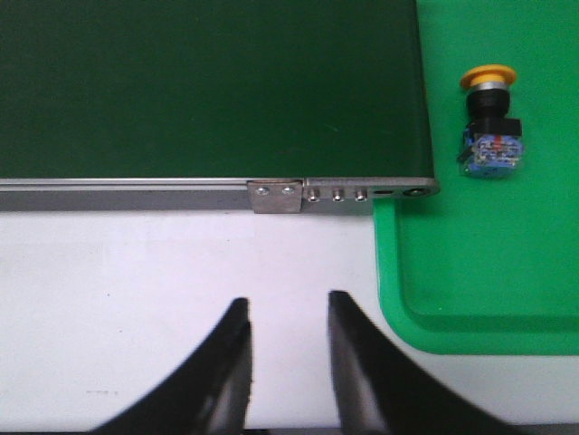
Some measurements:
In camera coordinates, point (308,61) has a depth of 11.0 in.
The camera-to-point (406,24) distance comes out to 11.4 in.
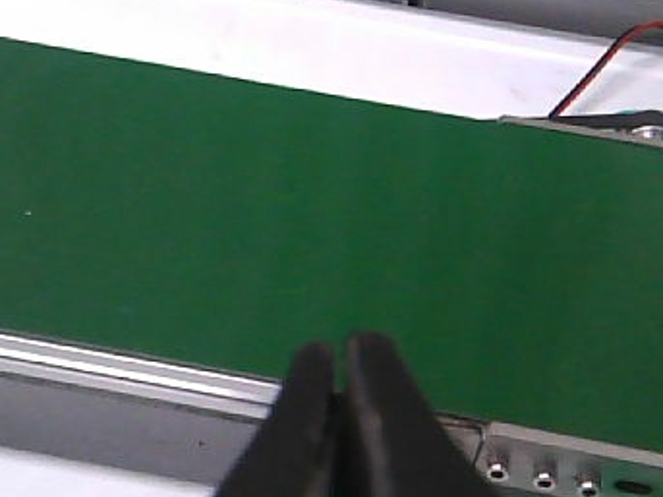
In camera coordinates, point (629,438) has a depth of 12.0 in.
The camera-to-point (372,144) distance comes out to 15.3 in.
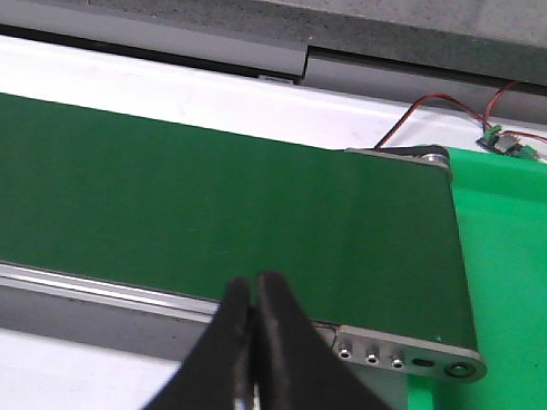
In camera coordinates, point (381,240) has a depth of 13.8 in.
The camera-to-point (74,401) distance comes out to 12.8 in.
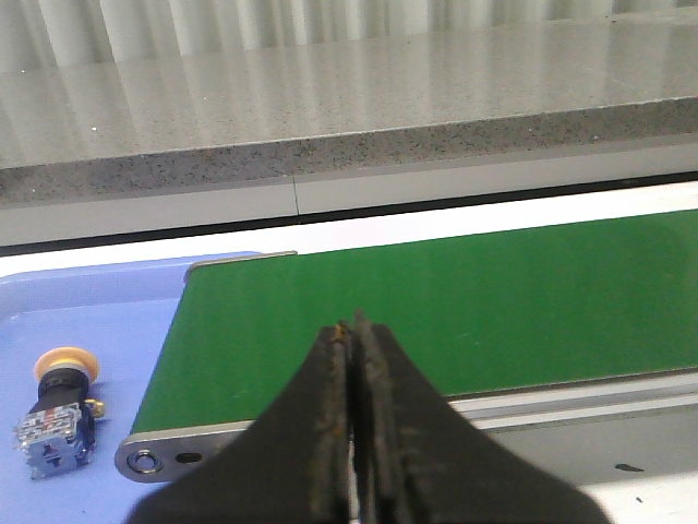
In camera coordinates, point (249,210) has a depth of 22.1 in.
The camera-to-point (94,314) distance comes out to 17.6 in.
